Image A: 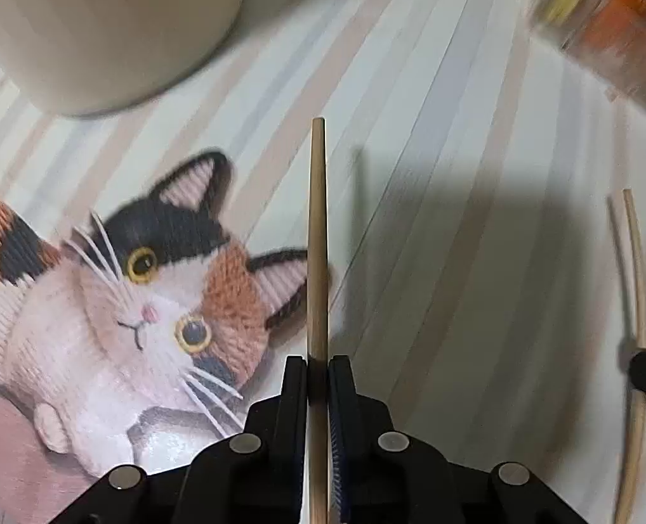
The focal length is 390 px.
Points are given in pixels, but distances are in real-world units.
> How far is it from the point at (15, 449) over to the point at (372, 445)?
7.7 inches
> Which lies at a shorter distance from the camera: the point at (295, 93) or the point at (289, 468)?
The point at (289, 468)
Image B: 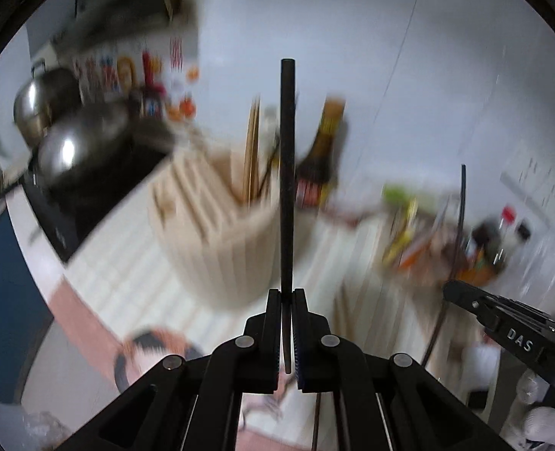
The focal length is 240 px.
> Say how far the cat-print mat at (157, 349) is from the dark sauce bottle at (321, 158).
17.4 inches
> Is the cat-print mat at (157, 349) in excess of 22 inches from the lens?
Nope
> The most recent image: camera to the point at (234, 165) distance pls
11.4 inches
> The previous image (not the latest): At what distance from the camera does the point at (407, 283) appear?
6.7 inches
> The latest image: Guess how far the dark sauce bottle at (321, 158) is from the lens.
16.3 inches
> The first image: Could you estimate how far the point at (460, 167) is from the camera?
7.2 inches
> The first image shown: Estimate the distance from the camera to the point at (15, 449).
5.6 inches
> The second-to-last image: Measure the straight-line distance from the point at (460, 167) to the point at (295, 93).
3.6 inches
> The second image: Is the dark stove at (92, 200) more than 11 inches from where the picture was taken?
Yep
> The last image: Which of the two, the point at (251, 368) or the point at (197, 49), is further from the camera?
The point at (197, 49)
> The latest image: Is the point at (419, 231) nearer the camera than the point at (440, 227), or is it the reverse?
The point at (419, 231)
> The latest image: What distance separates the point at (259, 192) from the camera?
10.3 inches
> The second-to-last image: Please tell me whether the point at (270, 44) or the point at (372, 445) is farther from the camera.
The point at (270, 44)
